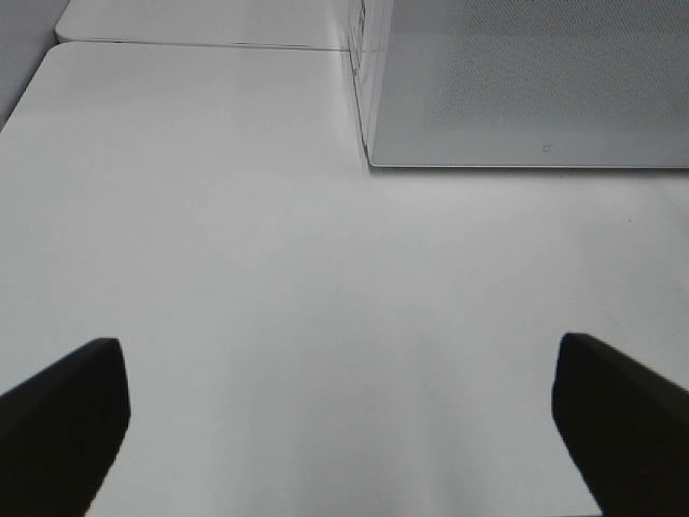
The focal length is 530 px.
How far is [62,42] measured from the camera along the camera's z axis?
65.0 cm

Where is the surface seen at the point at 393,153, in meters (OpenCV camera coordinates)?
(0.046, -0.073, 0.478)

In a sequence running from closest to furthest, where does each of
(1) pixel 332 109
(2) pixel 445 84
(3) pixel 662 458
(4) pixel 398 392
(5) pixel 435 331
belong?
(3) pixel 662 458 < (4) pixel 398 392 < (5) pixel 435 331 < (2) pixel 445 84 < (1) pixel 332 109

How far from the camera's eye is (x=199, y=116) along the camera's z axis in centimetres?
55.9

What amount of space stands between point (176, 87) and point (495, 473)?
49.1 cm

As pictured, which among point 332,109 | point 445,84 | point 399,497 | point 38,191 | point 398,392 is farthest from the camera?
point 332,109

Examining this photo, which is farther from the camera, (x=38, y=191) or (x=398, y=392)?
(x=38, y=191)

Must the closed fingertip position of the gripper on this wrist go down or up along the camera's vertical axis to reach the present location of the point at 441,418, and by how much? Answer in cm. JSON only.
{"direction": "down", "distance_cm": 8.9}

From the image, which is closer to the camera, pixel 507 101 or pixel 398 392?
pixel 398 392

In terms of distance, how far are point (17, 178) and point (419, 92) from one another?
1.196ft

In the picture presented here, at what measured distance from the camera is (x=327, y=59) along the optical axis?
2.116ft

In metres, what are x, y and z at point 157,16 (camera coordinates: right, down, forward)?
(-0.238, -0.281, 0.691)

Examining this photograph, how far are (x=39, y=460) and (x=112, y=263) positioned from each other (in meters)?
0.363

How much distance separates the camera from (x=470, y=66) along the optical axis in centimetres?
41.7

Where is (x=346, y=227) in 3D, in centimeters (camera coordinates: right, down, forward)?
(0.3, -0.6, 46.3)

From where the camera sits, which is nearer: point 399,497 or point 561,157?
point 399,497

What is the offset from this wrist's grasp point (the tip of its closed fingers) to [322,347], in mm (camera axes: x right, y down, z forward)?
(-14, 49, 263)

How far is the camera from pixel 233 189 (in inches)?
19.26

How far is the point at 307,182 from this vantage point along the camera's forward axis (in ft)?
1.639

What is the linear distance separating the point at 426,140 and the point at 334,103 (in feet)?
0.517

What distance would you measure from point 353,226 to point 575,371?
1.168 ft

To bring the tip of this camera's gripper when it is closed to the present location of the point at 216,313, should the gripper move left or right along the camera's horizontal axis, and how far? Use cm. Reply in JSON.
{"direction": "left", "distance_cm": 9.4}

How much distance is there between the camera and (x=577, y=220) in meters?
0.479

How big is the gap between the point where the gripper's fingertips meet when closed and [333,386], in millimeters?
253

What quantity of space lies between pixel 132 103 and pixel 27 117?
0.102 meters

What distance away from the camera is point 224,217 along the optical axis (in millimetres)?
465

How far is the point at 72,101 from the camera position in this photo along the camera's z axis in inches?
22.20
